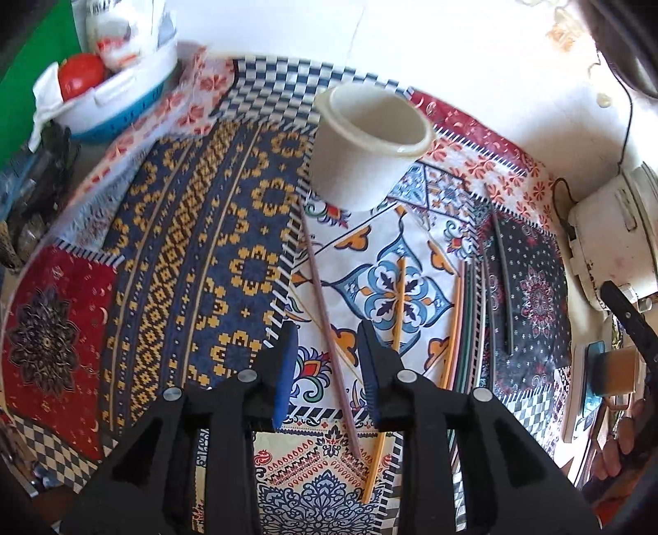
Query: Kindly provide the distance between the surface at (247, 167) and the white ceramic utensil cup near (367, 144).
Result: Approximately 0.134m
Query: I'm trying to figure out if the surface at (230, 68) or the white ceramic utensil cup near (367, 144) is closer to the camera. Which?
Result: The white ceramic utensil cup near (367, 144)
Query: Does the surface at (470, 406) fall at a range of less than 0.032m from the camera? Reply YES or NO.
Result: NO
